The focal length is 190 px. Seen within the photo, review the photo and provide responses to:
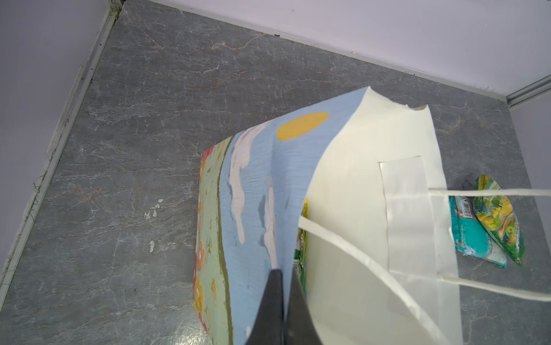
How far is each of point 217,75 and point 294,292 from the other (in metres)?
0.435

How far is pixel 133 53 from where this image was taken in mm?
390

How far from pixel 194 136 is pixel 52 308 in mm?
304

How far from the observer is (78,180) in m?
0.314

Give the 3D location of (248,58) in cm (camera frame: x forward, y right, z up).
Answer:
(44.6, -6.8, 24.1)

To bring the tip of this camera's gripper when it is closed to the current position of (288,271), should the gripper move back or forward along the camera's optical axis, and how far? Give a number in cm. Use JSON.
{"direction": "back", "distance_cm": 1.7}

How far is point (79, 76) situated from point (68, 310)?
14.40 inches

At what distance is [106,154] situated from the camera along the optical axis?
0.333 m

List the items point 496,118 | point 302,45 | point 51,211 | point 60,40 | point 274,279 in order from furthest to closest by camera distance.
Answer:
point 496,118 → point 302,45 → point 60,40 → point 51,211 → point 274,279

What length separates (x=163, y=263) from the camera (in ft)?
1.017

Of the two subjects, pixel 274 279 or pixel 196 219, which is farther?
pixel 196 219

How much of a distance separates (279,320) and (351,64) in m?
0.576

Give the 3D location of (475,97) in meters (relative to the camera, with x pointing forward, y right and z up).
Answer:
(0.589, 0.601, 0.209)

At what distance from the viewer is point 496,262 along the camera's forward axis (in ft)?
1.436

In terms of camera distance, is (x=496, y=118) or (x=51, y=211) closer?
(x=51, y=211)

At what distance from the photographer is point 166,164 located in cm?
34.8

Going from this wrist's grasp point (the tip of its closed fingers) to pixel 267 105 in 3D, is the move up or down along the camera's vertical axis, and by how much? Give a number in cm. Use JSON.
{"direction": "up", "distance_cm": 18.3}

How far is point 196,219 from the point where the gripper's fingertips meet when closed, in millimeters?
281

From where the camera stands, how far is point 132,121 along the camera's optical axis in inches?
13.98

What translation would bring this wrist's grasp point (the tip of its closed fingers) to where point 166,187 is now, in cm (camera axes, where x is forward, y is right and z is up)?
(24.4, -19.5, 2.2)

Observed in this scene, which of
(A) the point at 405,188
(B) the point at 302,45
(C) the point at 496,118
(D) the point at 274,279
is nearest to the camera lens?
(D) the point at 274,279

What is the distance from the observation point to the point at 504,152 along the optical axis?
0.554 m

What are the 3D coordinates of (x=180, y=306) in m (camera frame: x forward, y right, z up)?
(0.301, -0.152, -0.198)

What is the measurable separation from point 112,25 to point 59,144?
254mm

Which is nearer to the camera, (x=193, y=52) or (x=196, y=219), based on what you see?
(x=196, y=219)

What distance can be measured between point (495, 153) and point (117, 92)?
0.939m

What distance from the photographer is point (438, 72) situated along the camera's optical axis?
0.572 m
